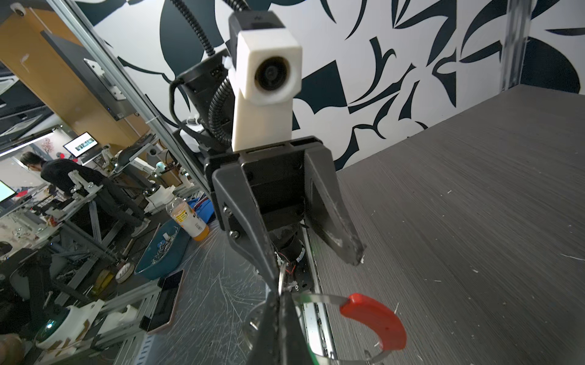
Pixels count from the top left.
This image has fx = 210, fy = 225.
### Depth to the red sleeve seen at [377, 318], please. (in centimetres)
About 10.8 centimetres

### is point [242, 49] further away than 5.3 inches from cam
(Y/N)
N

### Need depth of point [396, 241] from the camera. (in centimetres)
About 43.2 centimetres

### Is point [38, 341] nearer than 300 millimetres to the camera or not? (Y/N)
N

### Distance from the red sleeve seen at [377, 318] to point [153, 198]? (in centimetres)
About 130.9 centimetres

